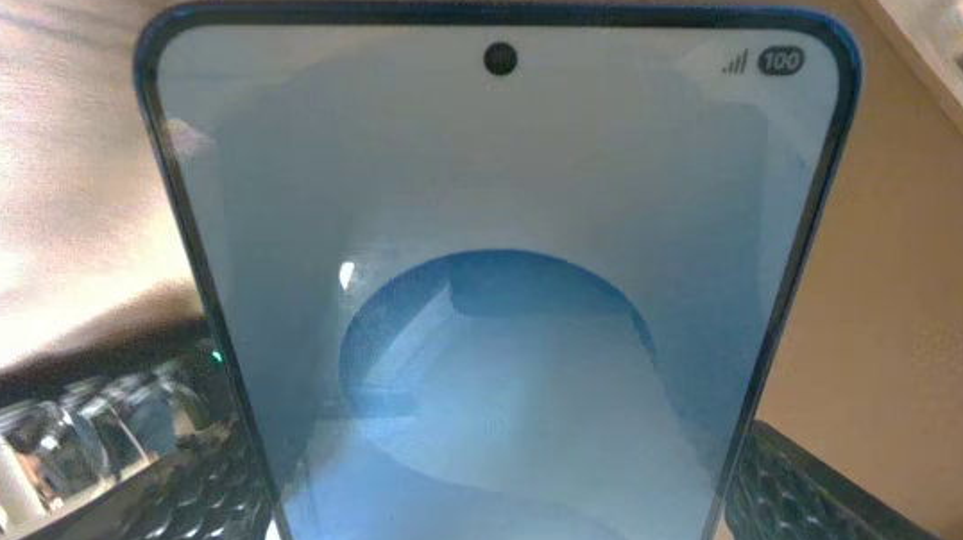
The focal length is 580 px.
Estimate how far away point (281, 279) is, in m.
0.07
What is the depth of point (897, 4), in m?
0.75
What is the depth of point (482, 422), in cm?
8.6
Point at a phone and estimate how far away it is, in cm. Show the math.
Pixel: (500, 186)
Edge pixels: (197, 280), (795, 280)
Size in pixels = 795 - 197 = 598 px
Actual size ≈ 7.6 cm
Depth = focal length · actual size / size in pixels = 580 · 7.6 / 598 = 7.4 cm
